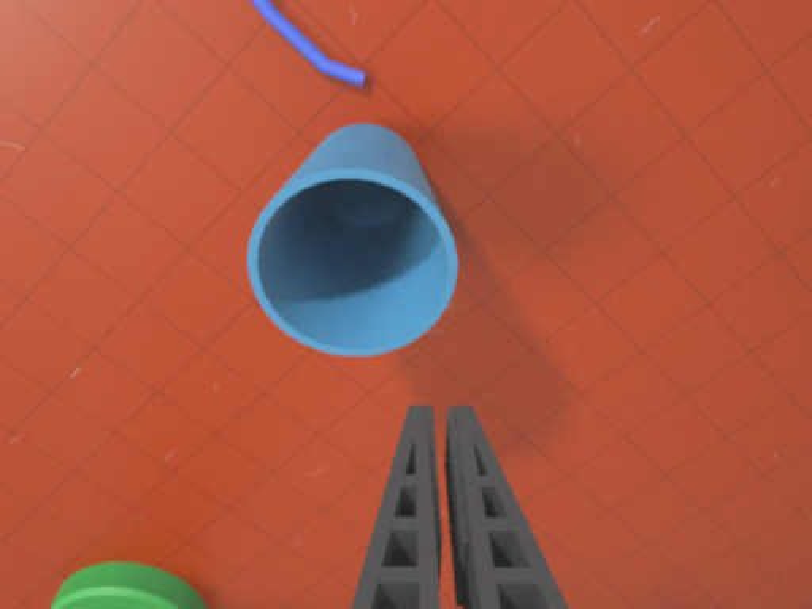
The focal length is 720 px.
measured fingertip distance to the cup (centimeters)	15.2
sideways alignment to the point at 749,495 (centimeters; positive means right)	17.9
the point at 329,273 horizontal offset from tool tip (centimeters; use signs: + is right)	-3.5
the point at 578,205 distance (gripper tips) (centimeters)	18.1
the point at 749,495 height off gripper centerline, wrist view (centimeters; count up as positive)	-17.8
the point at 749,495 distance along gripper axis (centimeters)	17.1
